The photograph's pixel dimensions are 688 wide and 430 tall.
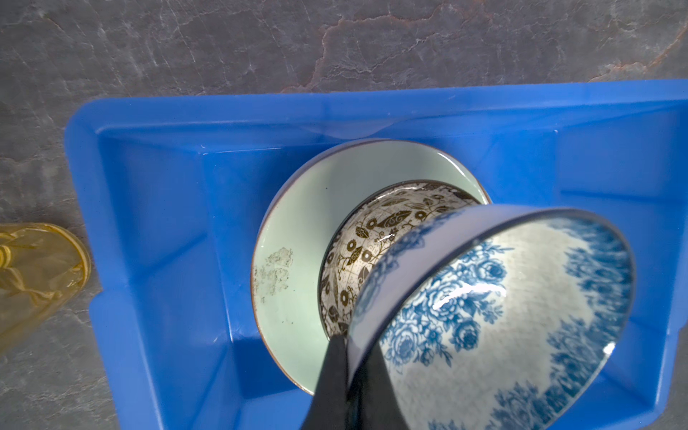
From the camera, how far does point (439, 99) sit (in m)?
0.12

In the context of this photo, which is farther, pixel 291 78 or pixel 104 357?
pixel 291 78

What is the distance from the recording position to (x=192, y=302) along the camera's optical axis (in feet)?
0.53

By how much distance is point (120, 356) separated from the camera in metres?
0.12

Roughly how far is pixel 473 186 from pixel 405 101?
99 millimetres

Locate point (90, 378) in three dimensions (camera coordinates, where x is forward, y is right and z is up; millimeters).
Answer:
(208, -222, -134)

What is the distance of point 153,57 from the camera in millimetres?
180

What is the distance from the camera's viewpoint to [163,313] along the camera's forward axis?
0.13 metres

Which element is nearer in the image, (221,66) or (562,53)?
(221,66)

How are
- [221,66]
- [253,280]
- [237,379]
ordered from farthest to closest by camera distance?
[237,379] → [221,66] → [253,280]

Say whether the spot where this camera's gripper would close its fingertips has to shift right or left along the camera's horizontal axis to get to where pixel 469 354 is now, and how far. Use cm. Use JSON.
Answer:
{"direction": "right", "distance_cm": 6.7}

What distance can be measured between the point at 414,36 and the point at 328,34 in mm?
75

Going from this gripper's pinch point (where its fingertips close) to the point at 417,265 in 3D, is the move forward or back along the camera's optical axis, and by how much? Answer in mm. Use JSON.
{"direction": "back", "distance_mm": 23}

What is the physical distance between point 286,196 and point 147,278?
0.277 ft

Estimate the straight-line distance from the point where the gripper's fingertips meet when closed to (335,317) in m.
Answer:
0.05

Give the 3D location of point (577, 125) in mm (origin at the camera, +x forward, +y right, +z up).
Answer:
(224, 212, 74)

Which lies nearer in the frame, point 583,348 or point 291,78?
point 583,348

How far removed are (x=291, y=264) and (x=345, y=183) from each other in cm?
7.0

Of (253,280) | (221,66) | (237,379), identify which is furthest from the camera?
(237,379)

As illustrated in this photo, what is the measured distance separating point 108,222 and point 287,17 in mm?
180

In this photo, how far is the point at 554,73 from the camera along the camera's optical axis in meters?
0.24

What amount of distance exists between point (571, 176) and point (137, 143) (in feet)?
1.12

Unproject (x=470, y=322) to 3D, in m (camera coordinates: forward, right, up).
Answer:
(0.135, 0.068, -0.058)

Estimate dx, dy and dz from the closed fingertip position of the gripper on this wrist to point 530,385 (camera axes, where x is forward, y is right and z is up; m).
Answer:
(0.024, 0.089, -0.028)

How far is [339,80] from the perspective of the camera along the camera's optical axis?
20.5 centimetres

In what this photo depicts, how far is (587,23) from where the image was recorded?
238mm

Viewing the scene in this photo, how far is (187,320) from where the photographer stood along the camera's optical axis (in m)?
0.15
